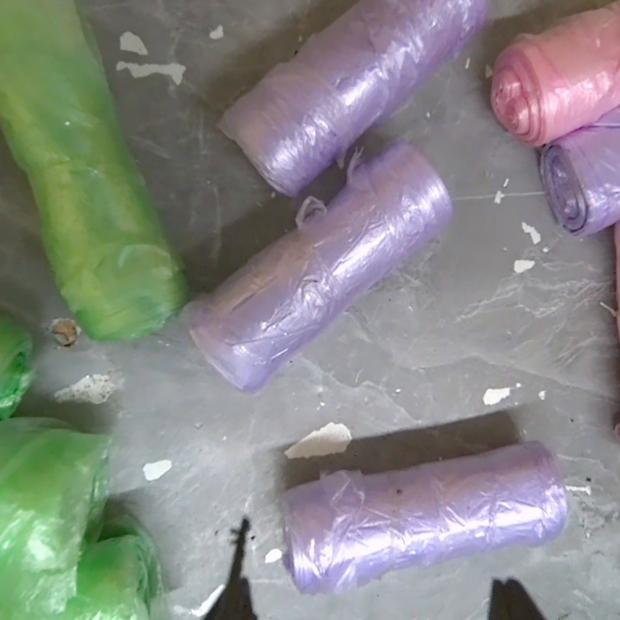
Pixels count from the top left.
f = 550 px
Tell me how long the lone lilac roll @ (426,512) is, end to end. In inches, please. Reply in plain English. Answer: From one end to the other, the lone lilac roll @ (426,512) is roughly 4.2 inches.
